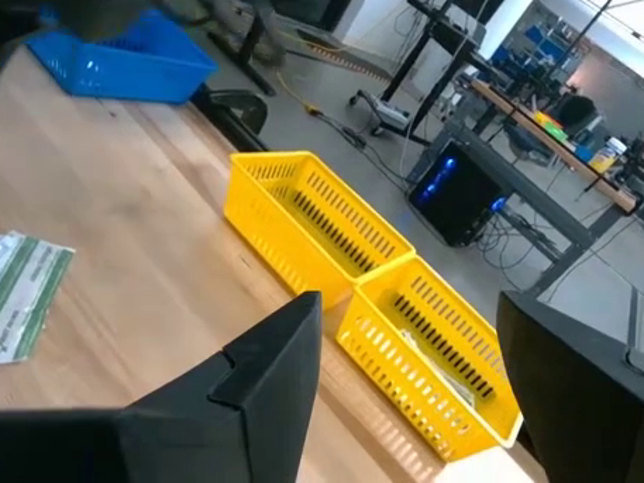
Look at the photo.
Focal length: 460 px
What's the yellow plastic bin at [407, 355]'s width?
0.151 metres wide.
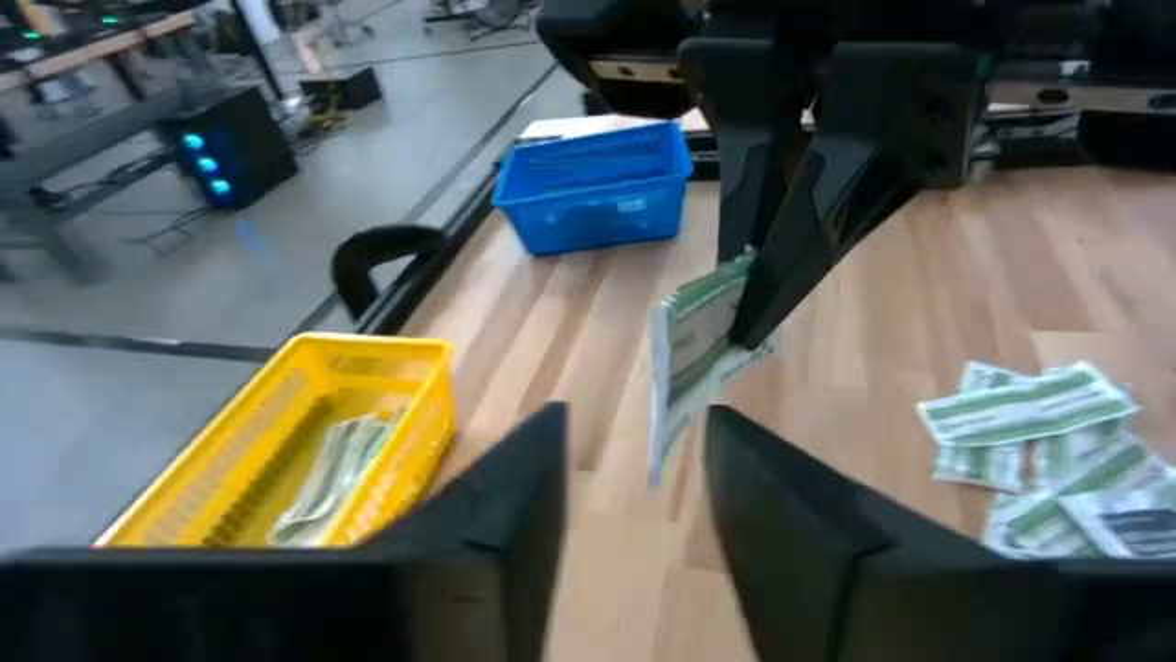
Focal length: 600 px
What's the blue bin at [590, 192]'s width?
0.148 metres wide.
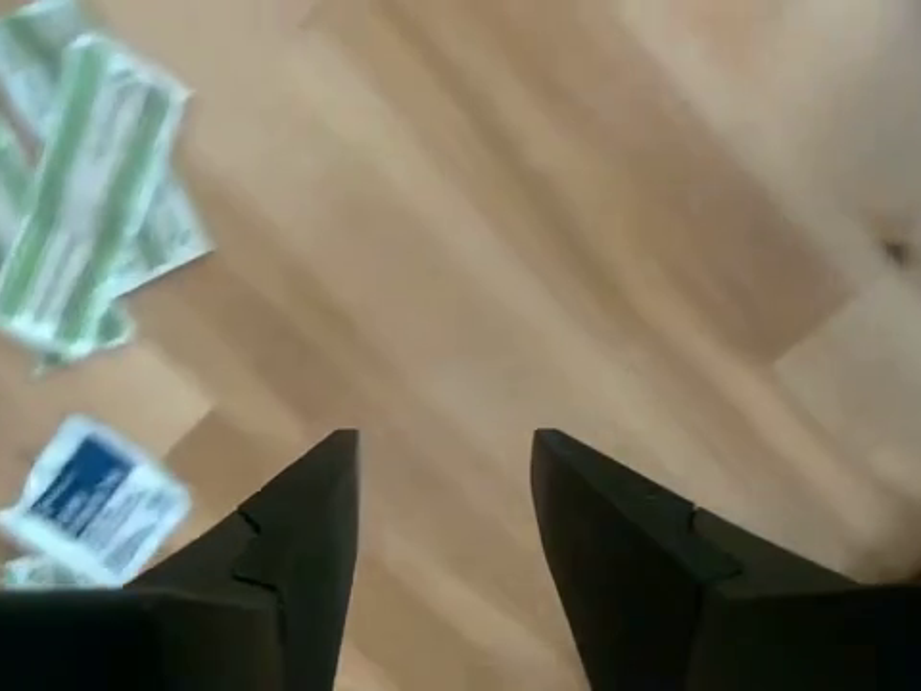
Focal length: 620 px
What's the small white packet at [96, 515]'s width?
0.047 metres wide.
